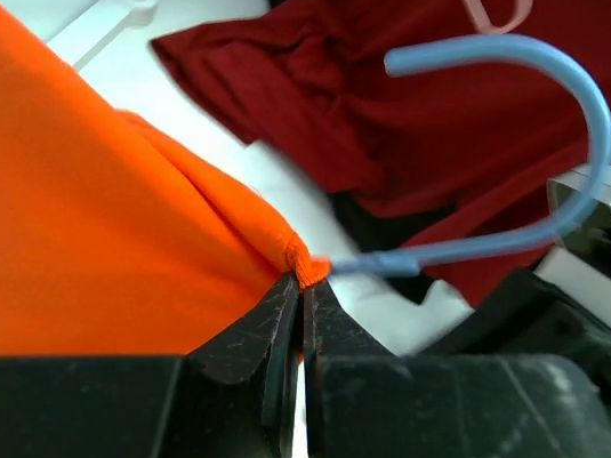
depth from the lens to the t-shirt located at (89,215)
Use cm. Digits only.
17.9

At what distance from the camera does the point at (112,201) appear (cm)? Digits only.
17.9

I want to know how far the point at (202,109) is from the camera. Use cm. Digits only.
50.5

